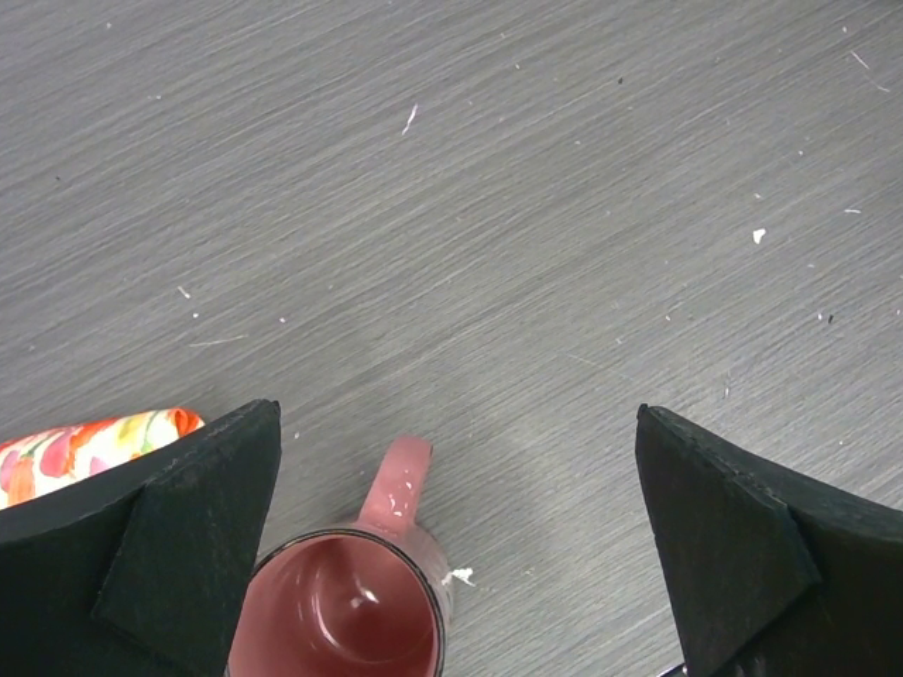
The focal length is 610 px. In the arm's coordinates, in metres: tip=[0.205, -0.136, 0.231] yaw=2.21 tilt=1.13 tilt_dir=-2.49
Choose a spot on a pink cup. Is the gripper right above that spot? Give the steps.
Pink cup: pixel (349, 591)
Where the gripper would land: (467, 466)
Error right in the image ≈ -0.066 m
Error up in the image ≈ -0.070 m
Image right, in the arm's axes = (cos(yaw), sin(yaw)) = (cos(2.21), sin(2.21)) = (-0.597, 0.803)
Image up, in the arm's axes = (-sin(yaw), cos(yaw)) = (-0.803, -0.597)
Move = error right × image right + error up × image up = -0.066 × (-0.597, 0.803) + (-0.070) × (-0.803, -0.597) = (0.096, -0.011) m
Target = tip + move = (0.205, -0.136) + (0.096, -0.011) = (0.301, -0.147) m
Length of the move = √(0.096² + (-0.011)²) = 0.097 m
Lined up (within 0.02 m)? 0.097 ≥ 0.02, so no
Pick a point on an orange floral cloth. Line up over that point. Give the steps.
Orange floral cloth: pixel (37, 464)
Where the gripper would land: (467, 466)
Error right in the image ≈ -0.228 m
Error up in the image ≈ -0.004 m
Image right, in the arm's axes = (cos(yaw), sin(yaw)) = (cos(2.21), sin(2.21)) = (-0.597, 0.803)
Image up, in the arm's axes = (-sin(yaw), cos(yaw)) = (-0.803, -0.597)
Move = error right × image right + error up × image up = -0.228 × (-0.597, 0.803) + (-0.004) × (-0.803, -0.597) = (0.139, -0.181) m
Target = tip + move = (0.205, -0.136) + (0.139, -0.181) = (0.344, -0.317) m
Length of the move = √(0.139² + (-0.181)²) = 0.228 m
Lined up before moving (within 0.02 m)? 0.228 ≥ 0.02, so no
